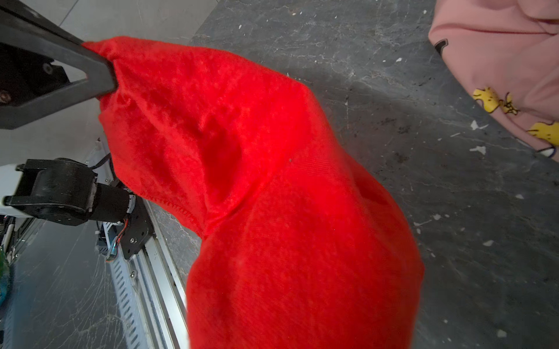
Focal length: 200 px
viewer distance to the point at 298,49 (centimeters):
32.9
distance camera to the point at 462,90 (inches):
8.1
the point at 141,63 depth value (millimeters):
121
